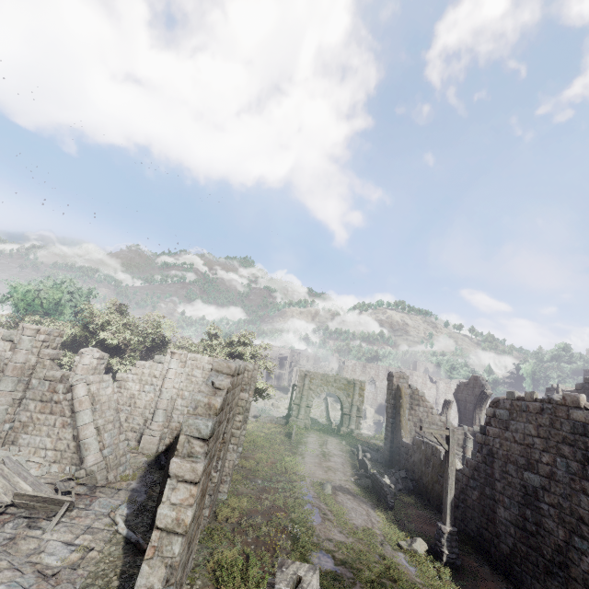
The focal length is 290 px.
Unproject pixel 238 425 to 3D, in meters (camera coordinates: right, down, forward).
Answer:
(-2.61, 6.15, 13.80)

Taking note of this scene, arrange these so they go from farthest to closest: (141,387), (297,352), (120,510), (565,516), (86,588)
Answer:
(297,352), (141,387), (120,510), (565,516), (86,588)

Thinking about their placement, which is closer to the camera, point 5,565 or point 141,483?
point 5,565

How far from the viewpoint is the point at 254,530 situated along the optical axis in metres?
11.1

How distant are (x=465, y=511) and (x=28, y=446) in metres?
20.2

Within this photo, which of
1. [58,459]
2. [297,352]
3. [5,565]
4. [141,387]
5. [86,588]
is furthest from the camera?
[297,352]

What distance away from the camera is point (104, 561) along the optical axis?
27.4 feet

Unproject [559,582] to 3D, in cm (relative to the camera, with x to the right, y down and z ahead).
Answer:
(832, 905, 927)

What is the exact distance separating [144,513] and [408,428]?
18288 millimetres

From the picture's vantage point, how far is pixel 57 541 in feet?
28.8

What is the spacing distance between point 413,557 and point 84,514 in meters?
11.9

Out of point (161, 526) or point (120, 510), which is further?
point (120, 510)

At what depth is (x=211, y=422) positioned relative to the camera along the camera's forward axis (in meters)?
7.38

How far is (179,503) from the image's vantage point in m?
6.82

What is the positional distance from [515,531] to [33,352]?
21.7m

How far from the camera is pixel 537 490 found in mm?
10531

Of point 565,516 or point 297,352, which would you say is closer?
point 565,516

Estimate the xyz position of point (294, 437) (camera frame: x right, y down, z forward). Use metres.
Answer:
(-0.04, 12.41, 25.55)

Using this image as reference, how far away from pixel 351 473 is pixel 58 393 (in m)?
17.3

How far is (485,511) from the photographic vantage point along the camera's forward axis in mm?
12641

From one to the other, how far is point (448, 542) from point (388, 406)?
1344 cm

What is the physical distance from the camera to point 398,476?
1953cm

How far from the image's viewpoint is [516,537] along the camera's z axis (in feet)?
36.0
